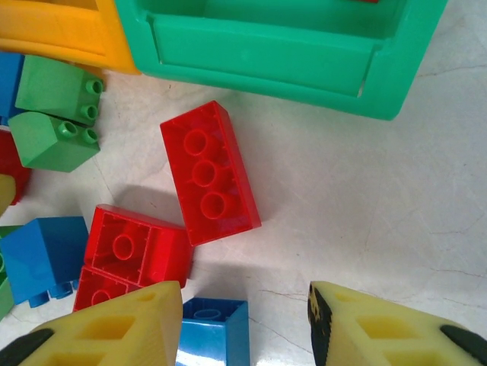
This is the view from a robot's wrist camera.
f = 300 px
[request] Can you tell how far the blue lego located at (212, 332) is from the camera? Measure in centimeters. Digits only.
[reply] 12.5
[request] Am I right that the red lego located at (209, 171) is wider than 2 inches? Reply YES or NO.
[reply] NO
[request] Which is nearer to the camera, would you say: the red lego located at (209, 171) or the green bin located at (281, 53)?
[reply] green bin
